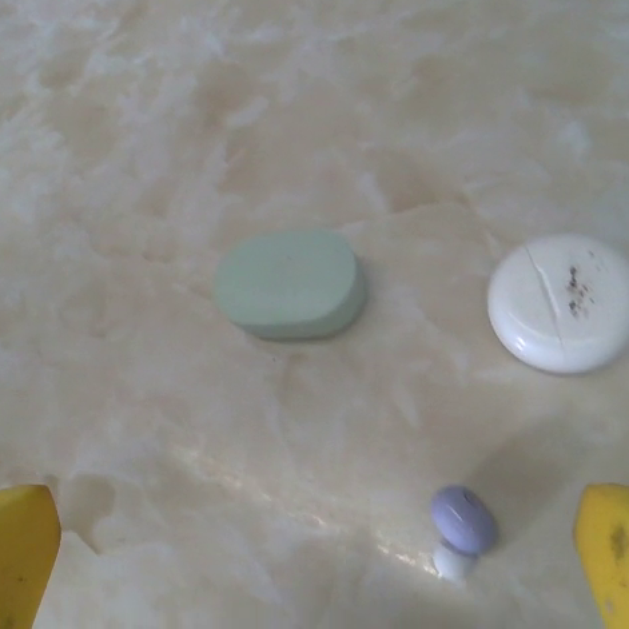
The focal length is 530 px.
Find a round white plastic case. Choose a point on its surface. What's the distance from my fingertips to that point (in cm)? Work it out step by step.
Where the fingertips would meet: pixel (317, 512), depth ≈ 9.3 cm
Round white plastic case: pixel (565, 305), depth ≈ 17.0 cm
Forward = object depth - fingertip depth = 17.0 - 9.3 = 7.7 cm
Right of the fingertips ≈ 8.1 cm
Down from the fingertips ≈ -3.8 cm
Distance = √(forward² + right² + down²) = √(7.7² + 8.1² + (-3.8)²) = 11.8 cm
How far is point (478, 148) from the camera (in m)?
0.226
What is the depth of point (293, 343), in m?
0.218
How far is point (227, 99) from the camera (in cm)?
28.4
